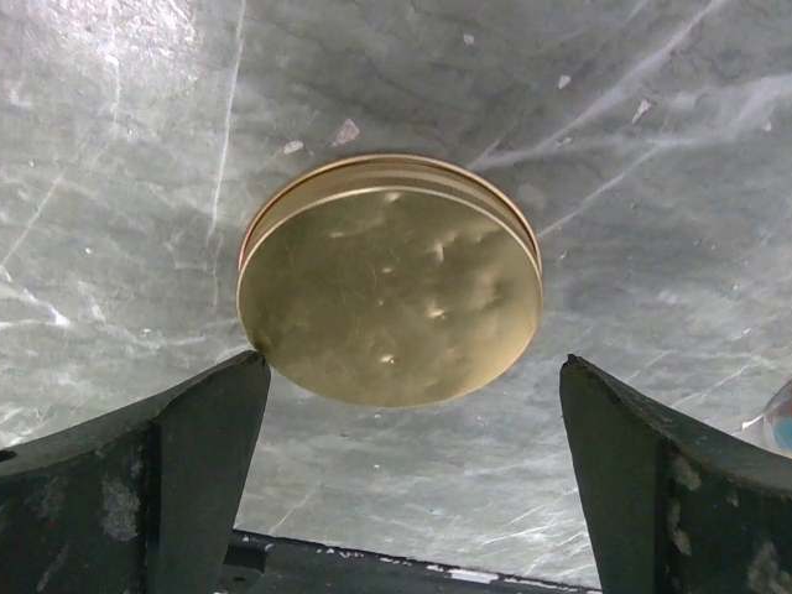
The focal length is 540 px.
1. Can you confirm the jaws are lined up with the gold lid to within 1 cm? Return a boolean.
False
